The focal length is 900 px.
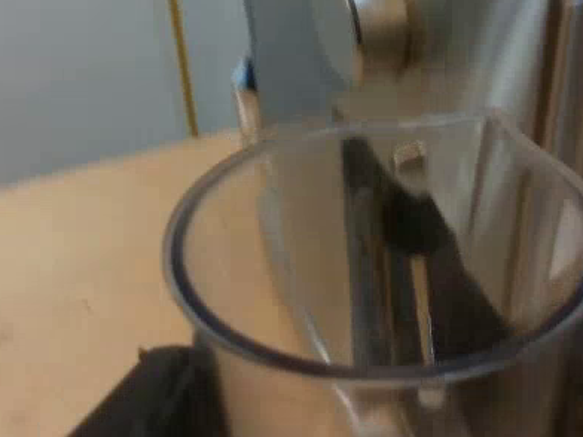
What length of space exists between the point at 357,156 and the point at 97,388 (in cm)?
39.8

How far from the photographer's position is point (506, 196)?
124 mm

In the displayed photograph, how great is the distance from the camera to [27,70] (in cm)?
106.9

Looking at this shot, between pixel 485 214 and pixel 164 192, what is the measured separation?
0.506 meters

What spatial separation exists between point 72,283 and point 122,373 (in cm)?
8.3

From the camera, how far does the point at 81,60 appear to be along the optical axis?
3.563ft

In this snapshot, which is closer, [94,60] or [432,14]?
[432,14]

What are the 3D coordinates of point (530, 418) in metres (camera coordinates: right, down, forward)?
(0.027, 0.022, 0.100)

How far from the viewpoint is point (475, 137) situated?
12.4 cm

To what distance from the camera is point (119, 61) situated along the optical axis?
1106 millimetres

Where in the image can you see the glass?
(387,321)

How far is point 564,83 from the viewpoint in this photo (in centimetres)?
17.8

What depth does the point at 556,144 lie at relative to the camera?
7.39 inches

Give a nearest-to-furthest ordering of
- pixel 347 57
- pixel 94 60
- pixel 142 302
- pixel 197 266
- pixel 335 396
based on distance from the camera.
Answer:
pixel 335 396
pixel 197 266
pixel 347 57
pixel 142 302
pixel 94 60

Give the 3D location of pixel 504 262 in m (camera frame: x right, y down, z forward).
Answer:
(0.031, 0.006, 0.129)

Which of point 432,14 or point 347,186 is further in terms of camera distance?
point 432,14

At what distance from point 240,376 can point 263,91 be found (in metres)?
0.332

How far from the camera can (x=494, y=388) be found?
3.69 inches
